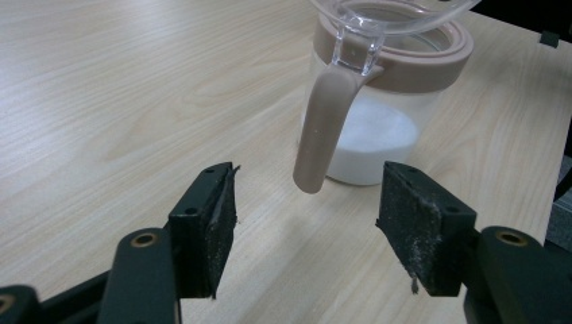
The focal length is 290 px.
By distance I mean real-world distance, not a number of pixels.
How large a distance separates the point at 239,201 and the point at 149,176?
0.060 meters

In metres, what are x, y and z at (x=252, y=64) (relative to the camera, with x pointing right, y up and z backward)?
(-0.032, 0.096, -0.285)

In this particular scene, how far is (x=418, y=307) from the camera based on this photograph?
147 mm

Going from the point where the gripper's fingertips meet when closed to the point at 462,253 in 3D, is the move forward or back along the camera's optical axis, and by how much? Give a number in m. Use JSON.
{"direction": "back", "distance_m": 0.044}

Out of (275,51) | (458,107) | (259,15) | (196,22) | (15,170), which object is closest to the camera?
(15,170)

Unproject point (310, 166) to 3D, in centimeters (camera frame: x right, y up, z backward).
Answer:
(1.2, -0.2, -14.4)

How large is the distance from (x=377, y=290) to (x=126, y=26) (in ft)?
1.130

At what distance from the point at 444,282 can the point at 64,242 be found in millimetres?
174

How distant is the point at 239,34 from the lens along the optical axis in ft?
1.062

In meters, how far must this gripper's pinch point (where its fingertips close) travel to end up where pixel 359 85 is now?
0.044

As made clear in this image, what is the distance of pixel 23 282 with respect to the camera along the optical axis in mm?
137

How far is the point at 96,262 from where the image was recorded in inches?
5.74

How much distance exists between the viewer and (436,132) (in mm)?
241

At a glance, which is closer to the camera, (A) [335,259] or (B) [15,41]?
(A) [335,259]

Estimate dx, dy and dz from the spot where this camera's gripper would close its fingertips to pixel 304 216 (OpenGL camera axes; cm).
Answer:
(0.1, -2.5, -6.3)

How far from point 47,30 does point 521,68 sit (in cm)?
51.4

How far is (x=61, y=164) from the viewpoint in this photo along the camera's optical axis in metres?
0.184

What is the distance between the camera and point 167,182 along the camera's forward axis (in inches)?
7.16

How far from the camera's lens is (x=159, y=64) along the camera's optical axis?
0.885 ft

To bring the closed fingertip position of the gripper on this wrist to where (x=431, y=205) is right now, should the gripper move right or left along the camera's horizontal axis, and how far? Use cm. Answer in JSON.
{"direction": "right", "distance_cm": 2.7}

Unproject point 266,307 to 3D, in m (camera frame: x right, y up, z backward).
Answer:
(-0.010, -0.069, -0.140)

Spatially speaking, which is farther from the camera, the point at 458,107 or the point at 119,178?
the point at 458,107

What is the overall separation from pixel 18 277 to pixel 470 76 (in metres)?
0.397

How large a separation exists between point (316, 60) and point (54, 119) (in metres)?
0.192

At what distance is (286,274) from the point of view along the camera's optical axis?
0.152 meters

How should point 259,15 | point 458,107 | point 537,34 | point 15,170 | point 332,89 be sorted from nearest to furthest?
point 332,89 → point 15,170 → point 458,107 → point 259,15 → point 537,34

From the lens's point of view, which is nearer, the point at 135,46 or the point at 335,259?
the point at 335,259
